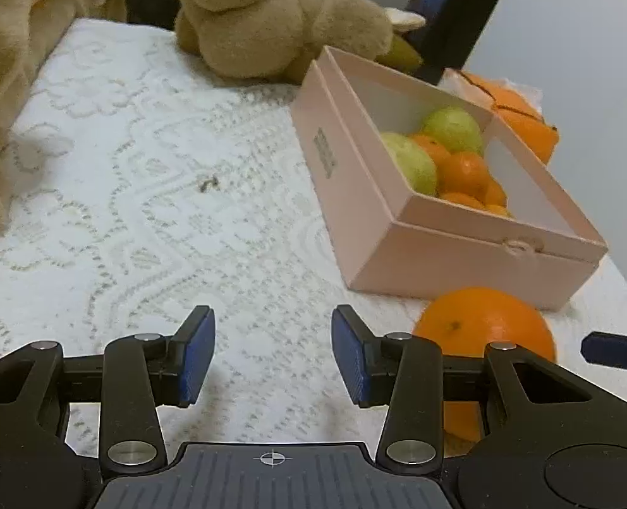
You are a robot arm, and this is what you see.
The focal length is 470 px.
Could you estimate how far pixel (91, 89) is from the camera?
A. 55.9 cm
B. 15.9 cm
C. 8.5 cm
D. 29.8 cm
D
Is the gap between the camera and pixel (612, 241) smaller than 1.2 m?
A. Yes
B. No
A
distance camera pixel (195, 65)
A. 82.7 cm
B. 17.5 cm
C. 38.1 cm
C
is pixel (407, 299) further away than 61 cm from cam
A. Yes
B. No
B
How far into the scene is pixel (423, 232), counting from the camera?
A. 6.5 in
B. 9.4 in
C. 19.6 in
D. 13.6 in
B
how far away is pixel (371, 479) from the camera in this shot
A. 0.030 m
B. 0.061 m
B
